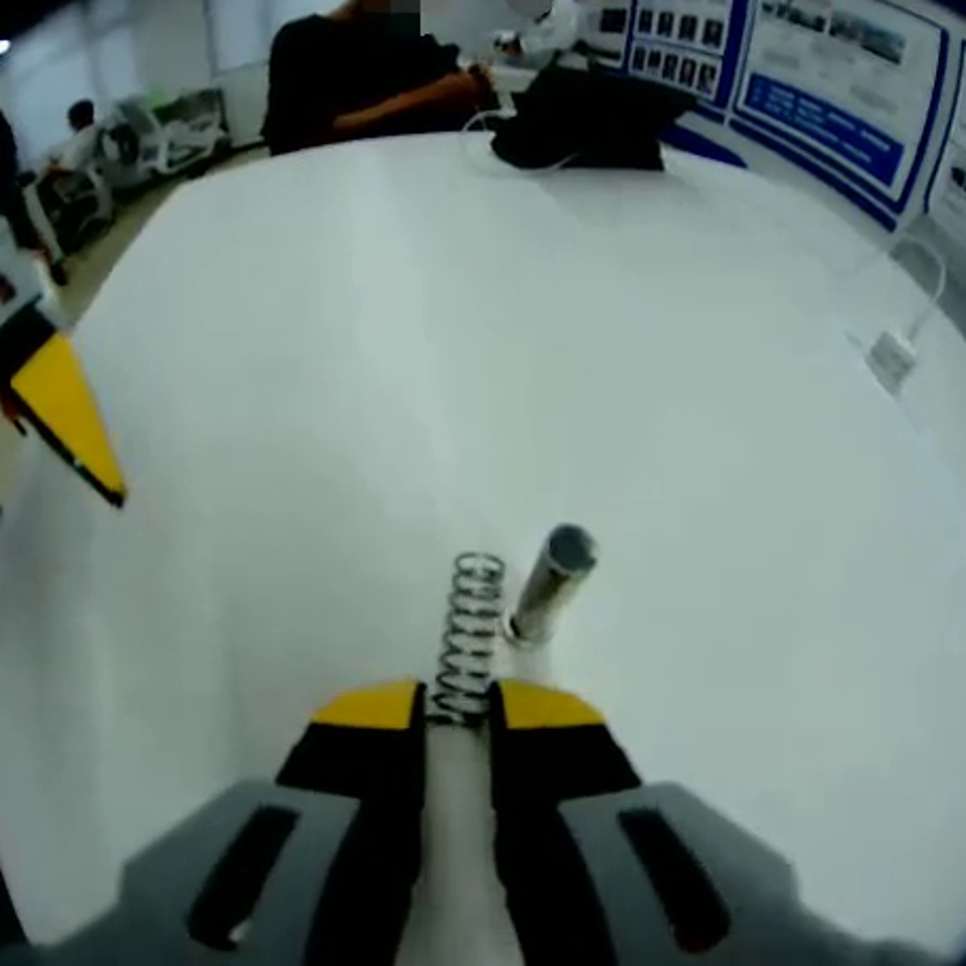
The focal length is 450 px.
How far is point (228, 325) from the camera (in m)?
0.215
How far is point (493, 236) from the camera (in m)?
0.272
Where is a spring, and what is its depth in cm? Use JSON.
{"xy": [459, 699], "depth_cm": 11.7}
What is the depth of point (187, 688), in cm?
11.3
